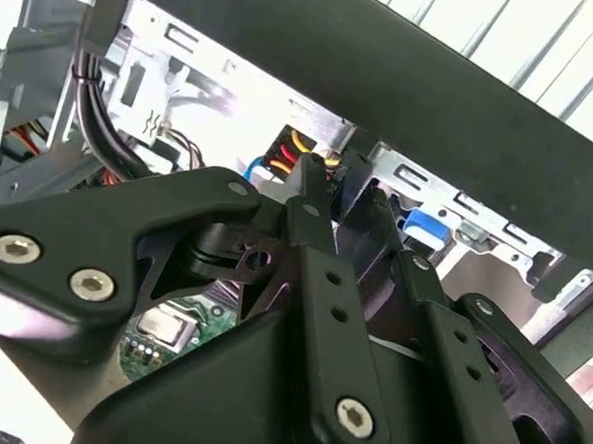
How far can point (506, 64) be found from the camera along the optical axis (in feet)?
0.98

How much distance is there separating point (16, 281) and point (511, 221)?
0.501ft

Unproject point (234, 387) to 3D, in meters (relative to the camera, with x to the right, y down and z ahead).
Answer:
(-0.009, 0.025, 0.068)

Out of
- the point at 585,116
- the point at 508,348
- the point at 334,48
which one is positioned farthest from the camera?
the point at 585,116

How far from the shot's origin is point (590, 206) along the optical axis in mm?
154

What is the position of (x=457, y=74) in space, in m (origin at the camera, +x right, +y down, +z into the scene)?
(0.050, -0.046, 0.142)

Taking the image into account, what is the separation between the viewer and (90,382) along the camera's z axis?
2.66 inches

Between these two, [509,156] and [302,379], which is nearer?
[302,379]

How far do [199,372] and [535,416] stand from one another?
7.7 centimetres

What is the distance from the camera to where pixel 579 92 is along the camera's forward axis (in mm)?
301

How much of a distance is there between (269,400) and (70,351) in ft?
0.10

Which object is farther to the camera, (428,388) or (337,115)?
(337,115)

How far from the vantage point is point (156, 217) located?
0.09m

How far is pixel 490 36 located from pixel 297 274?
0.886ft

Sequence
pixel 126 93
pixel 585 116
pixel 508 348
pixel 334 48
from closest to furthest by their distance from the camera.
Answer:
1. pixel 508 348
2. pixel 334 48
3. pixel 126 93
4. pixel 585 116

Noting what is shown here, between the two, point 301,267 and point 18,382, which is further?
point 301,267

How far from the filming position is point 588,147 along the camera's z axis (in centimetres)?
14.6

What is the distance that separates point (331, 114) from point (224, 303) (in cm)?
26.8

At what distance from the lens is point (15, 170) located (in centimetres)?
21.9

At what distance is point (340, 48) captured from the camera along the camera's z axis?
14.4 cm

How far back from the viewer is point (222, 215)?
10.6 centimetres

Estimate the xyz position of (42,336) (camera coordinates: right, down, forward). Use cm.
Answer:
(-3.6, 1.6, 6.6)

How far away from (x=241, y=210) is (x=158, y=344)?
1.147ft
